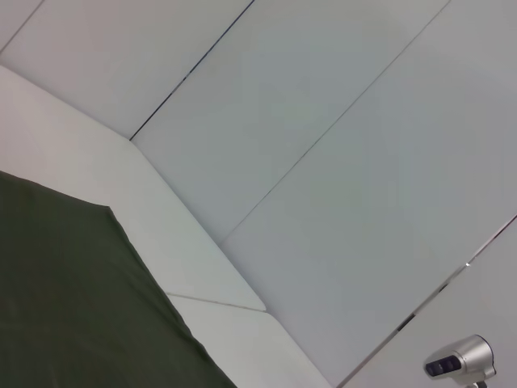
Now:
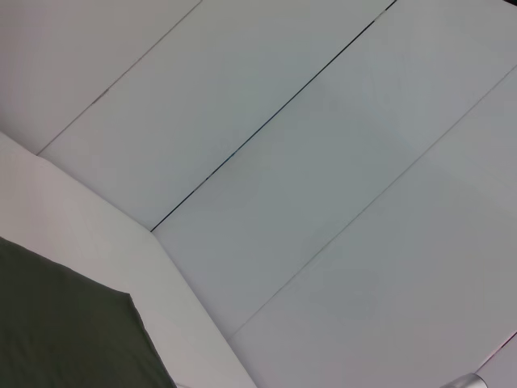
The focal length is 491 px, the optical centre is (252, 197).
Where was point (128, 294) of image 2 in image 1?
[107, 207]
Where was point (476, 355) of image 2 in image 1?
[471, 244]
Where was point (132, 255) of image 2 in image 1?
[111, 166]
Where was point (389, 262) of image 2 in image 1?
[382, 156]
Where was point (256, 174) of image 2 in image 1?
[238, 70]
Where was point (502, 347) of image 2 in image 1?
[497, 235]
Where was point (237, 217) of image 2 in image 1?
[221, 120]
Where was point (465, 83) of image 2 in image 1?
out of view
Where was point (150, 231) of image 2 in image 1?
[129, 140]
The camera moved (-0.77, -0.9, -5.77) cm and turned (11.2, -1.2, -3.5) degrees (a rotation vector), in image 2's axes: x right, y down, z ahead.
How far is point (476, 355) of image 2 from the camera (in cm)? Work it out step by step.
Same point in image 1: (471, 244)
Lens distortion: small
With the camera's turn undone = (471, 244) rotated by (-11.2, 1.2, 3.5) degrees = (487, 360)
Parallax in x = 487 − 476 = 11 px
Pixels from centre = 487 − 252 = 235 px
Depth = (focal length × move right − pixels from centre × move ahead) ÷ parallax = (491 × (-0.77) − 235 × (-5.77)) ÷ 11 = (-378.07 − (-1355.95)) ÷ 11 = 977.88 ÷ 11 = 88.9 cm
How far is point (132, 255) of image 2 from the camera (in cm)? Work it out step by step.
Same point in image 1: (111, 166)
Lens distortion: small
With the camera's turn undone = (111, 166) rotated by (-11.2, 1.2, 3.5) degrees = (121, 254)
Parallax in x = 121 − 132 = -11 px
Pixels from centre = 121 − 252 = -131 px
Depth = (focal length × move right − pixels from centre × move ahead) ÷ parallax = (491 × (-0.77) − (-131) × (-5.77)) ÷ (-11) = (-378.07 − 755.87) ÷ (-11) = -1133.94 ÷ (-11) = 103.1 cm
